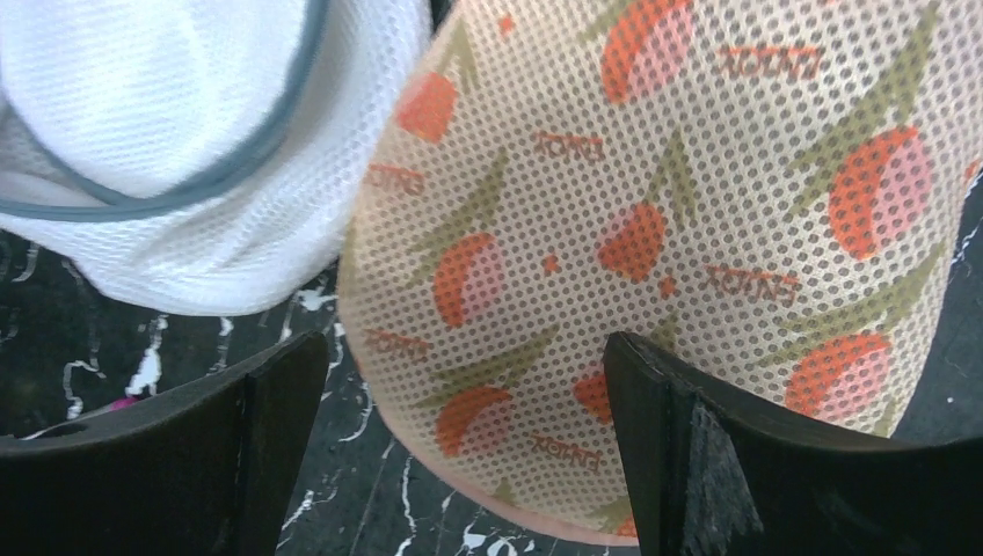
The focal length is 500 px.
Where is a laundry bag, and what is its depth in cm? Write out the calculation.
Location: (674, 170)
Edges: (341, 272), (948, 272)
Size in the image = 948 - 341 = 607 px
Real size ~ 16.4 cm
Distance = focal length * real size / size in the image = 500 * 16.4 / 607 = 13.5 cm
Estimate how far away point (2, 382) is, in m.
0.26
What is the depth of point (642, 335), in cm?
14.5
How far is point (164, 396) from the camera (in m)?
0.09
